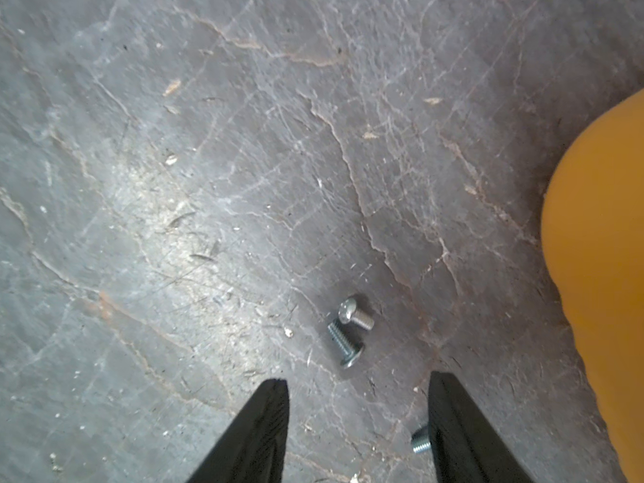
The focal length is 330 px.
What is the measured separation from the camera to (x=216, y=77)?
107 millimetres

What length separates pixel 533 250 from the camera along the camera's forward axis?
4.66 inches

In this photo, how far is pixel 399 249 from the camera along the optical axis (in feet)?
0.393

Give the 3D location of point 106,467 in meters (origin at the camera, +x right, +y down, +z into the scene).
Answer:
(-0.084, 0.082, 0.145)

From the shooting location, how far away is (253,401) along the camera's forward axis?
0.092 metres

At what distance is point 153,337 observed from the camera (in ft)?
0.430

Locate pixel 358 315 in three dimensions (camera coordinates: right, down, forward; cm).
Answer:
(1.5, 2.6, 12.6)

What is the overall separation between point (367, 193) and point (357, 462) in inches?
4.24

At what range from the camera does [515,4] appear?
97 millimetres

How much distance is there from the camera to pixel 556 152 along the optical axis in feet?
0.357

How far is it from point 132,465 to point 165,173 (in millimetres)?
110

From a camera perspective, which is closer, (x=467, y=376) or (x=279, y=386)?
(x=279, y=386)

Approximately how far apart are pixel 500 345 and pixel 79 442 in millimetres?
170

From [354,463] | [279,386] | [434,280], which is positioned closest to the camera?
[279,386]

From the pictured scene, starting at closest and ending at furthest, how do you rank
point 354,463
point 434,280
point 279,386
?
point 279,386
point 434,280
point 354,463

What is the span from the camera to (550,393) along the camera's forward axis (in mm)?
134

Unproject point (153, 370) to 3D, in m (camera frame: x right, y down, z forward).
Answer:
(-0.062, 0.045, 0.134)

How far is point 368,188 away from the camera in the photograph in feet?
0.376

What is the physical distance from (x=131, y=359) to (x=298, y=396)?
0.209ft

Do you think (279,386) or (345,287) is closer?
(279,386)

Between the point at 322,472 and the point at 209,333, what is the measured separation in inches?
2.94

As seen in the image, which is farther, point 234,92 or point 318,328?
point 318,328
